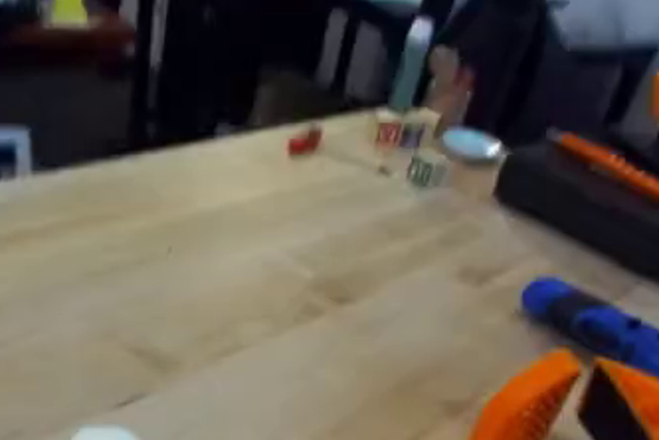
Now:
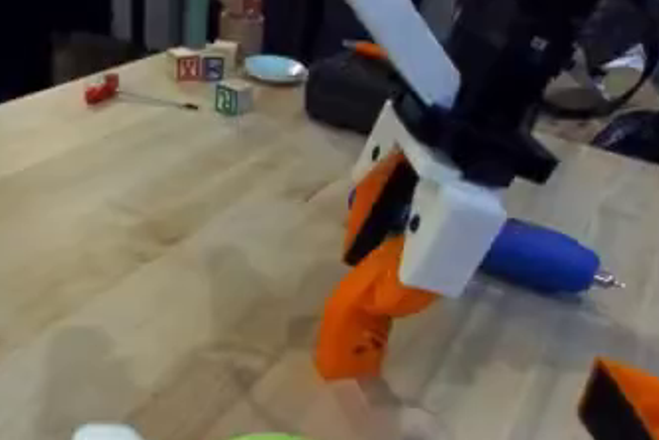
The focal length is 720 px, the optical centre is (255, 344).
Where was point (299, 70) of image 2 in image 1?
[496, 150]
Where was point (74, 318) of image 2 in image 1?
[243, 355]
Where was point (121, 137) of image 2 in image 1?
[314, 191]
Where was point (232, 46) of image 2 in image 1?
[435, 117]
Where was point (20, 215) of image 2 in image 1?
[213, 249]
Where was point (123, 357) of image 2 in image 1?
[280, 402]
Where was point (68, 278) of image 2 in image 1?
[244, 317]
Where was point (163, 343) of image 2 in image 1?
[318, 397]
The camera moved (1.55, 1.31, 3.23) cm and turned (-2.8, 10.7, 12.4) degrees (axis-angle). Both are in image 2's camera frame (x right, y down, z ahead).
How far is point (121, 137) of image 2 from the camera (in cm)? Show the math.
Match in image 1: (314, 191)
Lens distortion: small
Corrected for the turn = (314, 191) rotated by (2.8, -10.7, -12.4) degrees = (141, 158)
Shift in y = 158 − 137 = 21 px
Pixels from centre = 158 − 344 = -186 px
Depth = (focal length × move down − pixels from centre × move ahead) ÷ shift = (720 × 1.31 − (-186) × 3.23) ÷ 21 = (943.2 − (-600.78)) ÷ 21 = 1543.98 ÷ 21 = 73.5 cm
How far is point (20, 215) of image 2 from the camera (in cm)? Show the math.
Match in image 1: (213, 249)
Lens distortion: small
Corrected for the turn = (213, 249) rotated by (2.8, -10.7, -12.4) degrees = (51, 236)
Shift in x = 51 − 20 = 31 px
Pixels from centre = 51 − 255 = -204 px
Depth = (focal length × move right − pixels from centre × move ahead) ÷ shift = (720 × 1.55 − (-204) × 3.23) ÷ 31 = (1116 − (-658.92)) ÷ 31 = 1774.92 ÷ 31 = 57.3 cm
